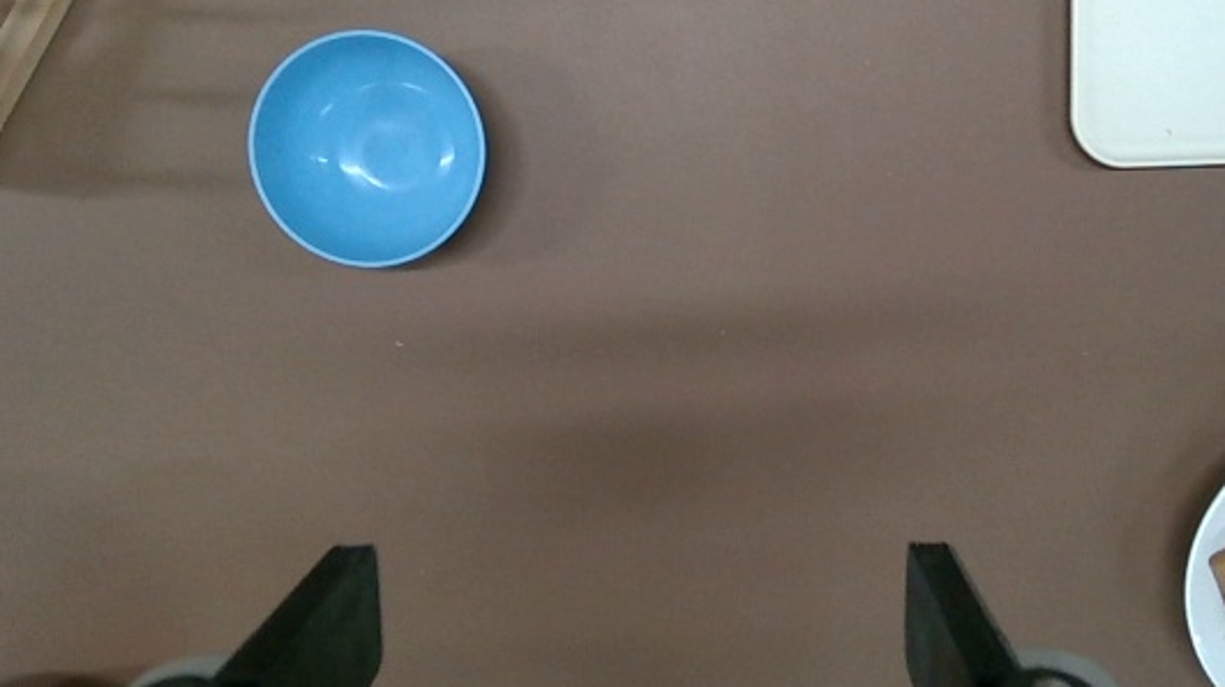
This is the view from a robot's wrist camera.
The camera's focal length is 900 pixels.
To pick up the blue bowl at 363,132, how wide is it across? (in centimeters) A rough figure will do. 13 cm
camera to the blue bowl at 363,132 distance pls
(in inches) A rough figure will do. 21 in
